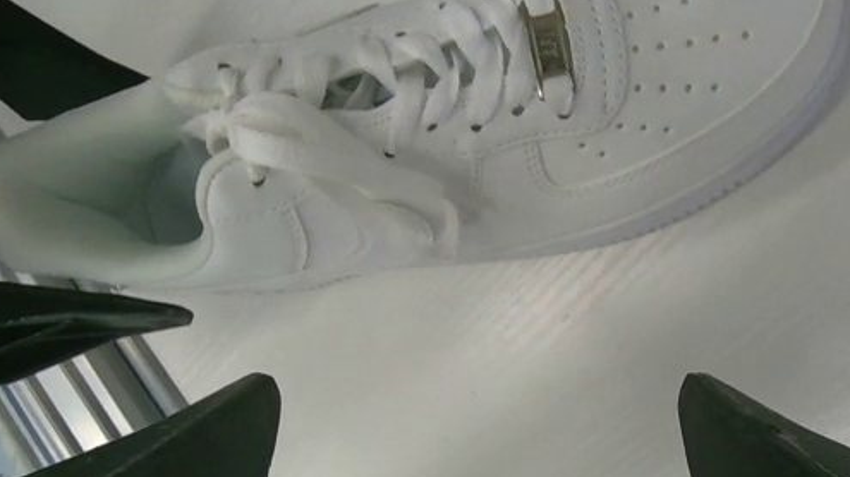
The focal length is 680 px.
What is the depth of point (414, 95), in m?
0.20
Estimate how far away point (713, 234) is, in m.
0.24
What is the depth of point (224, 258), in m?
0.21
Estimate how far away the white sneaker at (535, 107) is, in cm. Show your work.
True span ≈ 27.4 cm
Opposite edges: (19, 269), (843, 11)
Apparent span = √((843 - 19)² + (269 - 11)²) = 863 px
Depth = focal length × true span / apparent span = 680 × 27.4 / 863 = 21.6 cm
